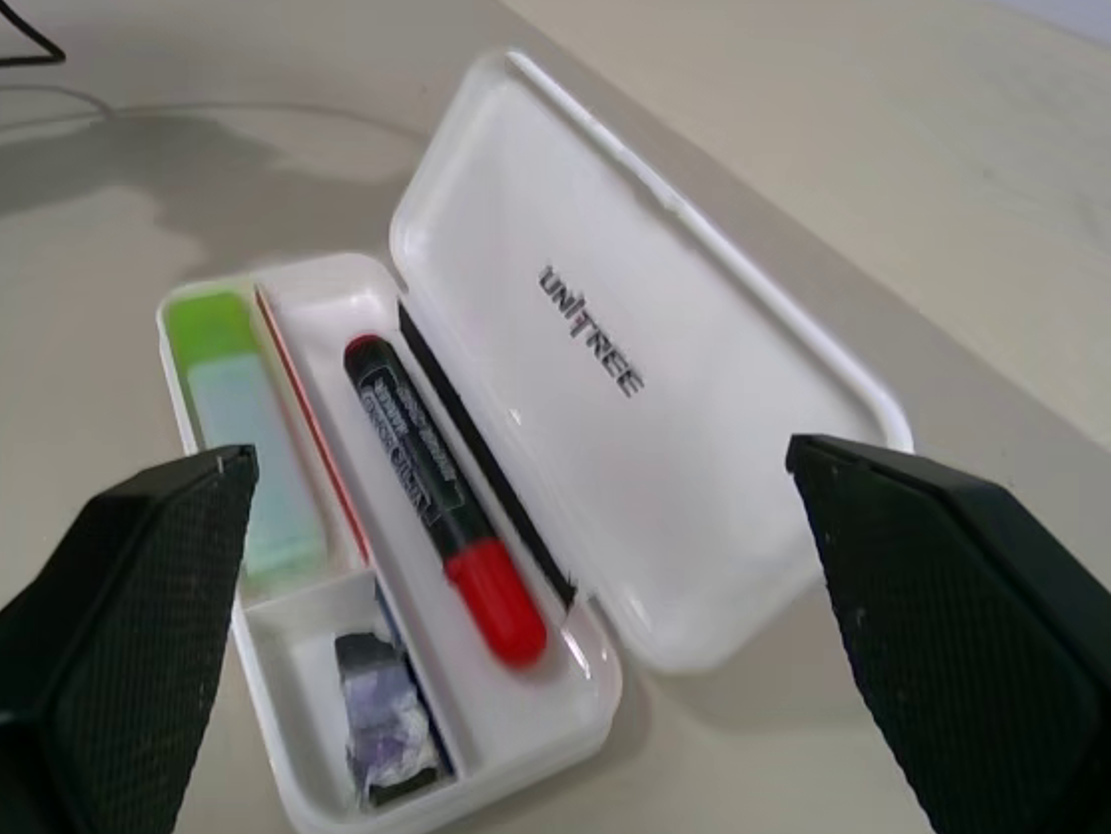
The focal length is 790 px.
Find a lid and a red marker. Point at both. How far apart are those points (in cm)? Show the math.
Lid: pixel (635, 374), depth ≈ 22.7 cm
Red marker: pixel (479, 567), depth ≈ 22.3 cm
Offset across the image ≈ 7.1 cm
Depth offset = 22.7 - 22.3 = 0.4 cm
Straight-line distance = √(offset across the image² + depth offset²) = √(7.1² + 0.4²) = 7.1 cm
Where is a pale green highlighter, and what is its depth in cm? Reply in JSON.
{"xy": [222, 360], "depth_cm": 27.4}
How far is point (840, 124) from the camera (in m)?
0.472
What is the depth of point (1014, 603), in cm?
6.3
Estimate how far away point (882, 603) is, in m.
0.081
